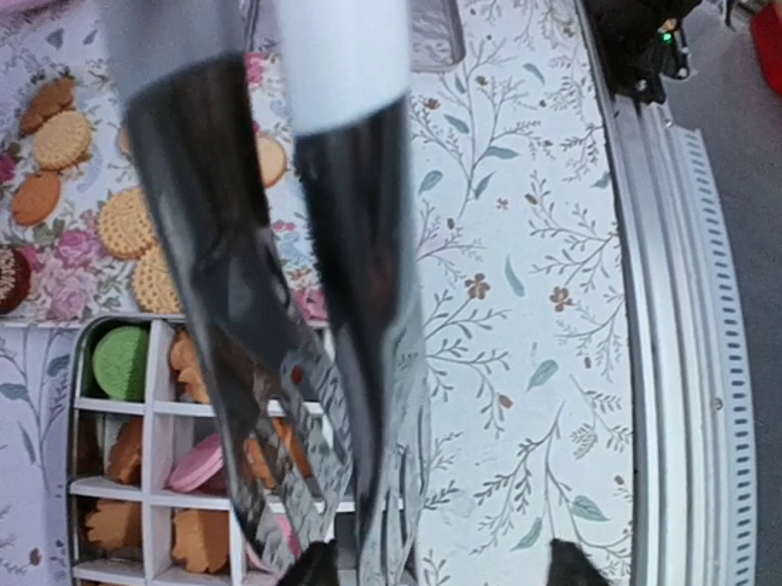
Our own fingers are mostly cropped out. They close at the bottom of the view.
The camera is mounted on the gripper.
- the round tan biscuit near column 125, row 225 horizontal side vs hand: left
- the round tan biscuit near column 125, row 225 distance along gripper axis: 8 in
